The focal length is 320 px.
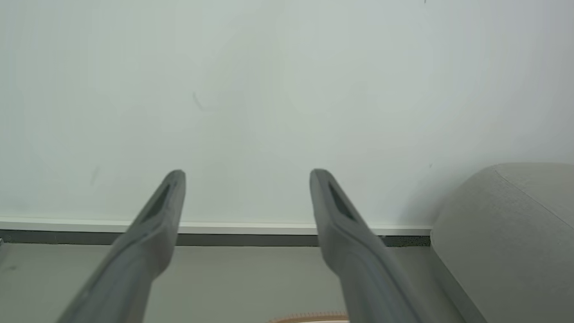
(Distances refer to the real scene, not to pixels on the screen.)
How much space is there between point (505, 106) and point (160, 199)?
2.872ft

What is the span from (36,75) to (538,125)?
1096 millimetres

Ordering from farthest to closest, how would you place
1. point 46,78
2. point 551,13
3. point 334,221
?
point 551,13 → point 46,78 → point 334,221

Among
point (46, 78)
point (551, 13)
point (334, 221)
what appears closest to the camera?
point (334, 221)

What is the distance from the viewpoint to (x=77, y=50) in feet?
1.62

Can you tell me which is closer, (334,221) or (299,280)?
(334,221)

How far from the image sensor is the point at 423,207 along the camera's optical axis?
0.86 meters

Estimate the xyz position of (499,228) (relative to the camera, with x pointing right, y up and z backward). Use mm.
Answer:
(388, -124, -616)

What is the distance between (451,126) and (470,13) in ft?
0.77

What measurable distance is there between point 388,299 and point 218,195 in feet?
2.12

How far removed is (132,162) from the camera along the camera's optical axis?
0.61 m

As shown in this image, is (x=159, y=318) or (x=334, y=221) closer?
(x=334, y=221)

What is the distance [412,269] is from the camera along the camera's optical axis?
2.658 feet

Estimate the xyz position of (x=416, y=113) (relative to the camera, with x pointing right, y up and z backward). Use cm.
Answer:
(27.7, 10.3, -72.2)

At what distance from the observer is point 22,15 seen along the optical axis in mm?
450

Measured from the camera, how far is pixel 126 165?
0.60 metres

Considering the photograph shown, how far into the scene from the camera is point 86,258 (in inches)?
24.61

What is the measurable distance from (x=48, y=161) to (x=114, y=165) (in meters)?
0.13

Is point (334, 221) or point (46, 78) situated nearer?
point (334, 221)

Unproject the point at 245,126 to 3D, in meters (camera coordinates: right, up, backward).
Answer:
(-0.086, 0.071, -0.635)

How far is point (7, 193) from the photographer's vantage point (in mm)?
562

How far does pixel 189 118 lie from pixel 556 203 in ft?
2.18

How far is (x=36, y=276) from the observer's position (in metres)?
0.56
